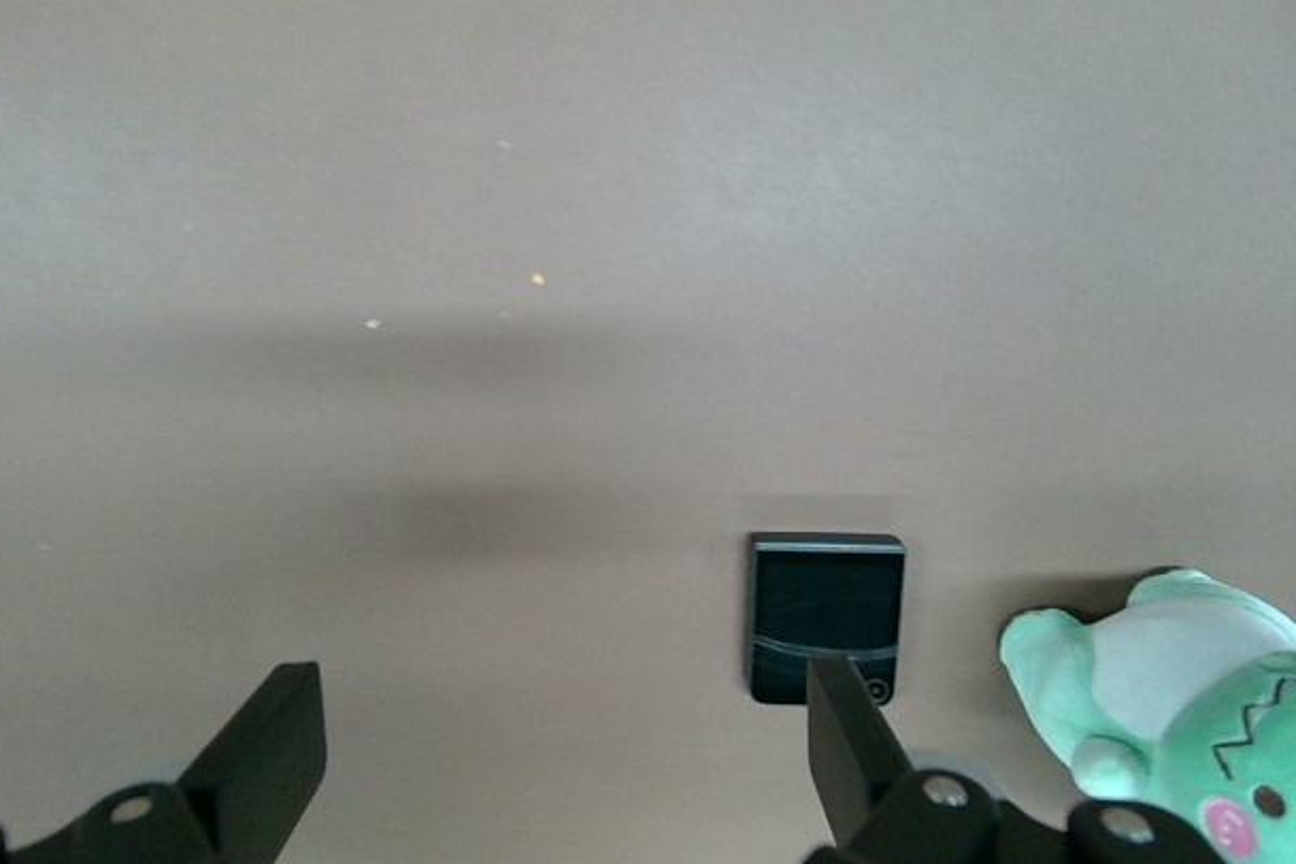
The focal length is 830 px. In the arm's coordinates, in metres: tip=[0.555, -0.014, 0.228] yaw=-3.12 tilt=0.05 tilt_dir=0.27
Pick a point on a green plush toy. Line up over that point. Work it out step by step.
Green plush toy: pixel (1165, 701)
Going straight down, the gripper lands at: (616, 436)
Offset right in the image: about 0.207 m
Offset up in the image: about -0.081 m
Image right, in the arm's axes = (cos(yaw), sin(yaw)) = (cos(-3.12), sin(-3.12)) = (-1.000, -0.022)
Image up, in the arm's axes = (-sin(yaw), cos(yaw)) = (0.022, -1.000)
Move = offset right * image right + offset up * image up = 0.207 * (-1.000, -0.022) + (-0.081) * (0.022, -1.000) = (-0.209, 0.076) m
New position = tip + move = (0.555, -0.014) + (-0.209, 0.076) = (0.346, 0.062) m
Length of the move = sqrt((-0.209)^2 + 0.076^2) = 0.222 m
Lined up before the move (within 0.02 m)? 0.222 >= 0.02, so no
